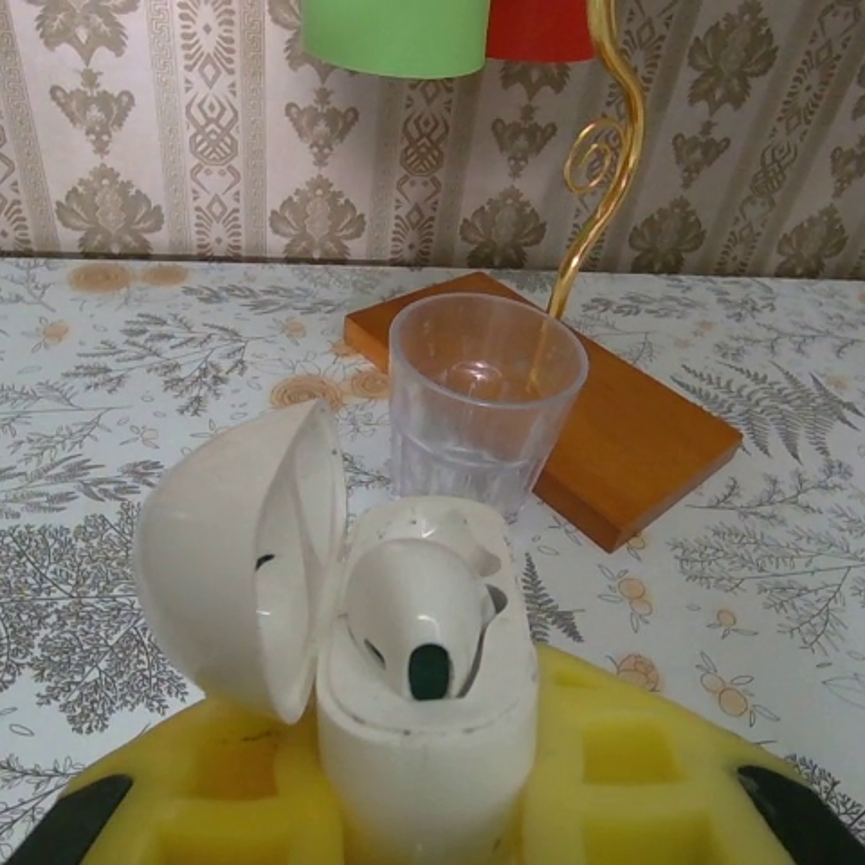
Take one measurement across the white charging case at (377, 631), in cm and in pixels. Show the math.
Real size ≈ 4.2 cm
Edges: (201, 448), (522, 782)
Size in pixels = √((522 - 201)² + (782 - 448)²) = 463 px
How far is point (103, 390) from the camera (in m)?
0.38
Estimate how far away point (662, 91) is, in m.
0.49
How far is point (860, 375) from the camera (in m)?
0.49
